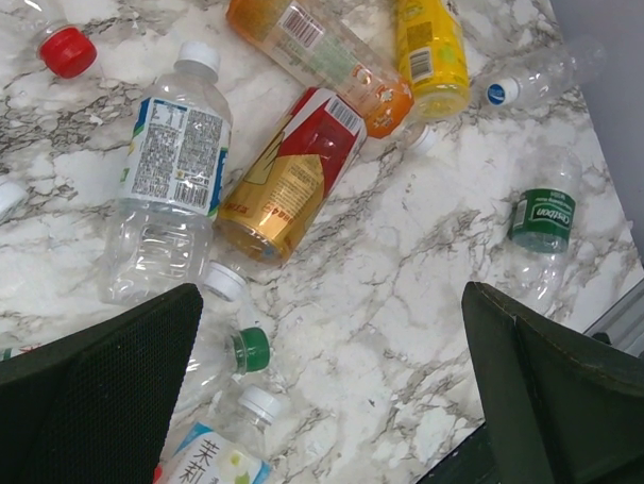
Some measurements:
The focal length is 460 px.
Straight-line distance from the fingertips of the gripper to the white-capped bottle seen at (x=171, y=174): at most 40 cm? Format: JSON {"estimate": true}
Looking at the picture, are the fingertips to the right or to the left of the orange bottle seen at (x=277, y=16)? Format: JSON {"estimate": "right"}
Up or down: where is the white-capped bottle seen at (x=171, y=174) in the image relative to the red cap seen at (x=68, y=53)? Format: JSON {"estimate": "down"}
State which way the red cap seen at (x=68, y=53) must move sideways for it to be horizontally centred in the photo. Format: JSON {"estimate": "right"}
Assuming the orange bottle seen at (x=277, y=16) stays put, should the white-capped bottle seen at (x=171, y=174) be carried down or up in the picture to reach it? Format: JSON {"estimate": "up"}
